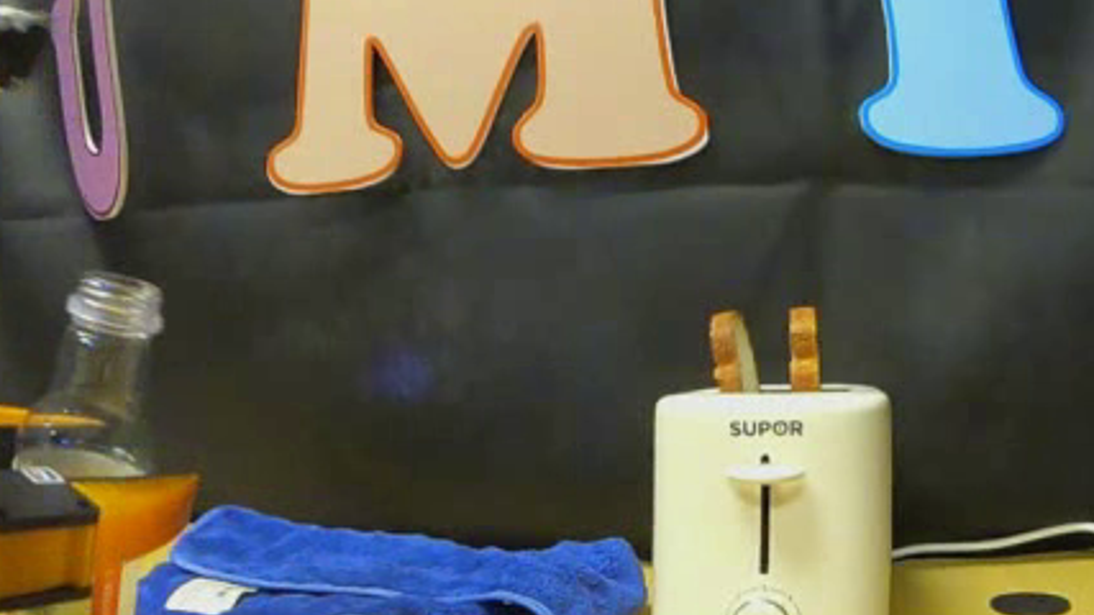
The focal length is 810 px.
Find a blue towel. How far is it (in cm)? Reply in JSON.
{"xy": [521, 606], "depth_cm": 44.7}
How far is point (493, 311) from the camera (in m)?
0.67
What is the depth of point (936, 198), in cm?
59.1
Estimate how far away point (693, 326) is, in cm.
64.2
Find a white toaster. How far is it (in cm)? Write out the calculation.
Position in the image: (772, 459)
Endpoints: (654, 530), (890, 530)
Size in the image = 890 - 654 = 236 px
True size ≈ 12.6 cm
Depth = focal length * true size / size in the image = 810 * 12.6 / 236 = 43.2 cm
